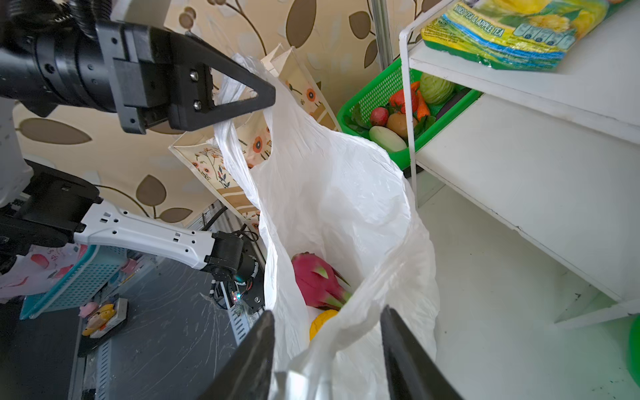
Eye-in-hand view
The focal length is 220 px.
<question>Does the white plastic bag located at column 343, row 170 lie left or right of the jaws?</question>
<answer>right</answer>
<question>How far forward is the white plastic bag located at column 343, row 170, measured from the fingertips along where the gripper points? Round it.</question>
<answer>roughly 20 cm</answer>
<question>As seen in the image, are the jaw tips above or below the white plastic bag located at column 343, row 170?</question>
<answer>below</answer>
